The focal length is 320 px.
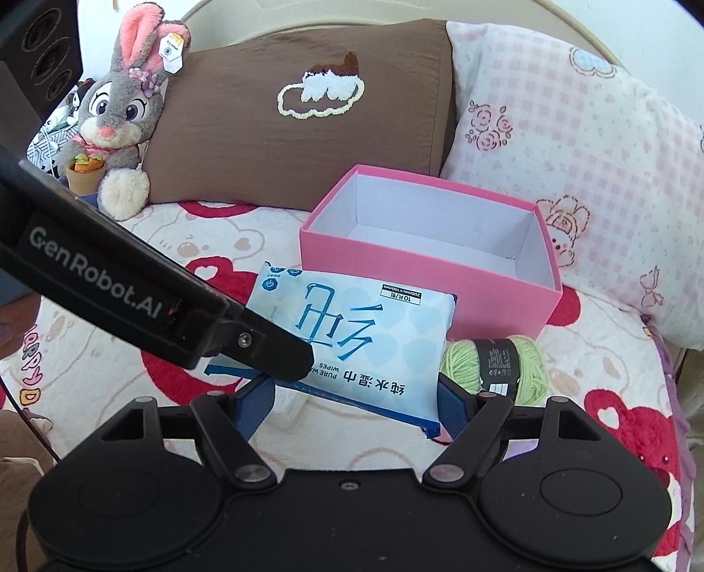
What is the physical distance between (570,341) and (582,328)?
42 millimetres

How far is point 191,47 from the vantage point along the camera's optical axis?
554 mm

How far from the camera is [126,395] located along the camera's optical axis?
0.951 feet

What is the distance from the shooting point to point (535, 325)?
1.025 feet

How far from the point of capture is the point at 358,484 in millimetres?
54

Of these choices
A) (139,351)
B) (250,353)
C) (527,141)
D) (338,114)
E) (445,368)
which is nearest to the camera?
(250,353)

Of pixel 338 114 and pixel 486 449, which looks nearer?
pixel 486 449

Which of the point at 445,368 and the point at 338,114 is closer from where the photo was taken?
the point at 445,368

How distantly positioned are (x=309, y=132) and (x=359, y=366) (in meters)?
0.45

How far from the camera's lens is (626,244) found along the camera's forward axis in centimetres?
36.8

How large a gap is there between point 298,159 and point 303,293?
1.347 ft

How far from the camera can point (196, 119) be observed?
1.696ft

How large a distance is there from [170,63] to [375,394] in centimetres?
73.1

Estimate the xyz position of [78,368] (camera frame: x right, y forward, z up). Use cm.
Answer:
(-33.8, 30.2, -7.9)

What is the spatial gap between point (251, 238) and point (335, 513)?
1.650ft

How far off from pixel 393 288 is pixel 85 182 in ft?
2.18

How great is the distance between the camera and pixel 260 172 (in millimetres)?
522

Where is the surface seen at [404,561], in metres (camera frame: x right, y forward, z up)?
(0.008, 0.036, -0.037)

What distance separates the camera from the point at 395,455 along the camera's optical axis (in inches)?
10.83

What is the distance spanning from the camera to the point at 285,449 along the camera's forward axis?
27.5cm

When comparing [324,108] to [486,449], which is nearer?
[486,449]

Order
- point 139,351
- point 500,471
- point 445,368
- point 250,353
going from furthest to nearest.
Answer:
point 139,351
point 445,368
point 250,353
point 500,471

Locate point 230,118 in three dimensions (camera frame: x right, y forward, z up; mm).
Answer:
(-213, 496, 336)
